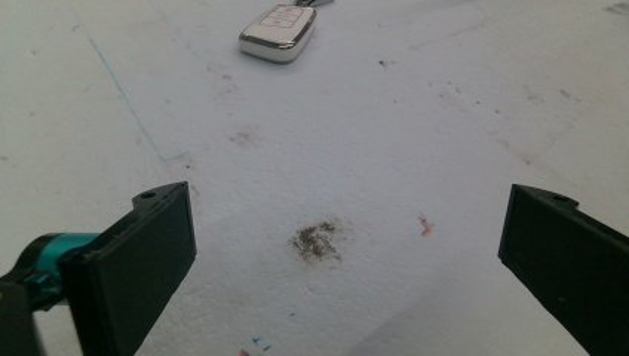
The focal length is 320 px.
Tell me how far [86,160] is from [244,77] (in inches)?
4.11

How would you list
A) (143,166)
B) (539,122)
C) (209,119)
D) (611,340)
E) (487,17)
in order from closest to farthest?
(611,340) < (143,166) < (209,119) < (539,122) < (487,17)

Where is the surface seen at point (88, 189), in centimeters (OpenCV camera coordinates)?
(-10.8, 0.5, 15.2)

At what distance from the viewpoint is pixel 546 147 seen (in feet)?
0.69

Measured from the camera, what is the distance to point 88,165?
0.16 m

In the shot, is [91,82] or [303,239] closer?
[303,239]

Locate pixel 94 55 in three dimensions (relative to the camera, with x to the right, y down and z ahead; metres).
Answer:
(-0.145, -0.081, 0.210)

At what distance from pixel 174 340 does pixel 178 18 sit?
23.1 centimetres

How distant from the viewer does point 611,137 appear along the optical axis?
22.5 centimetres

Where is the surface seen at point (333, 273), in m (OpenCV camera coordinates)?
(0.008, 0.042, 0.142)

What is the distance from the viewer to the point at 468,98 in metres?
0.23

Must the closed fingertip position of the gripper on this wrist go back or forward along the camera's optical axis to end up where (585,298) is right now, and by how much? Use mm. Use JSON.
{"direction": "back", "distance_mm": 43}

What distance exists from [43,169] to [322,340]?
0.15 m

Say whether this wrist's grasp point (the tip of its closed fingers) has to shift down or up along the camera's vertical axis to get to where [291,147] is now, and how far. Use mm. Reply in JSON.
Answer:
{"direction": "up", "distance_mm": 25}

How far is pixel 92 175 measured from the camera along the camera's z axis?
15.7 centimetres

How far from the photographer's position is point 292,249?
0.481 ft

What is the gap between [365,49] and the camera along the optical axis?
253 millimetres

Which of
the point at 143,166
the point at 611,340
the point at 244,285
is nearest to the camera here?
the point at 611,340

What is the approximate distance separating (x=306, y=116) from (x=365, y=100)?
0.04 meters

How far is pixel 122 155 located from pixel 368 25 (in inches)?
8.59

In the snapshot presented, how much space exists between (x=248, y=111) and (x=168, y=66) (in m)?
0.07

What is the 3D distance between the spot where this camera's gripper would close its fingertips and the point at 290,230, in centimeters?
4.7

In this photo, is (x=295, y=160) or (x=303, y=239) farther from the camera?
(x=295, y=160)

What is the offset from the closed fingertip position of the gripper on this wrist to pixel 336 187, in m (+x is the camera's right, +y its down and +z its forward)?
(0.002, -0.002, 0.057)

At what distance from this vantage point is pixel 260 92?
208 millimetres

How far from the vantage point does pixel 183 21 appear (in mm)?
246
